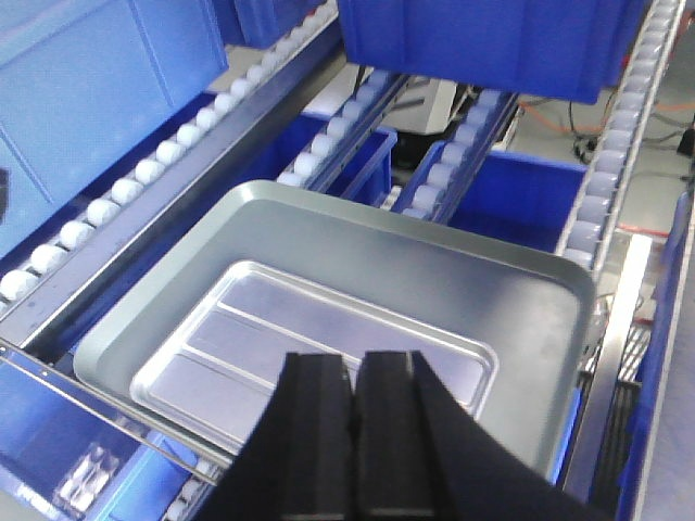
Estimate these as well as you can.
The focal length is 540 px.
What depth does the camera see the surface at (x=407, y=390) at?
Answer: 99 mm
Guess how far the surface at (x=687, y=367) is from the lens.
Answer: 329 mm
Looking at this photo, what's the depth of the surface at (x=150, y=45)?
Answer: 566 mm
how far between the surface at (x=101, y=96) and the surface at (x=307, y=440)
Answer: 539 mm
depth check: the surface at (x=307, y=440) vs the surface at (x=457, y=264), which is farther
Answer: the surface at (x=457, y=264)
